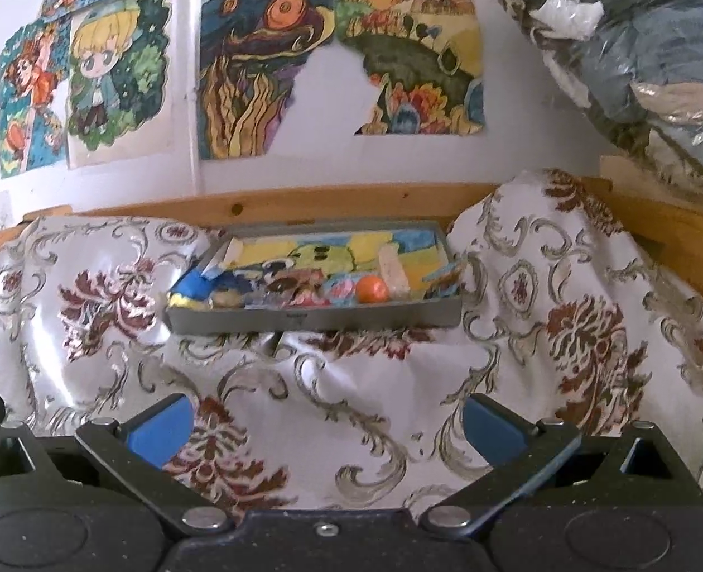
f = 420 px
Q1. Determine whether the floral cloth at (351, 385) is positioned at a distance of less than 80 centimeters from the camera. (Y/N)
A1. Y

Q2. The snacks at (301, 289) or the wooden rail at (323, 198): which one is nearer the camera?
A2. Should be the snacks.

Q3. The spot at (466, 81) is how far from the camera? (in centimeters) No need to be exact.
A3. The spot at (466, 81) sits about 68 centimeters away.

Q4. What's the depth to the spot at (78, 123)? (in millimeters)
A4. Maybe 691 millimeters.

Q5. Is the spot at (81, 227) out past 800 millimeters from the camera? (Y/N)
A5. N

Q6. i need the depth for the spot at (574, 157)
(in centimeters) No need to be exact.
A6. It's roughly 71 centimeters from the lens.

